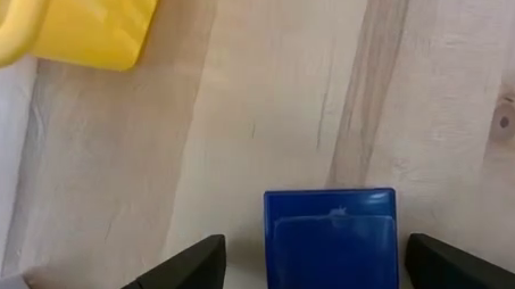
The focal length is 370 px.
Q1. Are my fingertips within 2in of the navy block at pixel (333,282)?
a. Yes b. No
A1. a

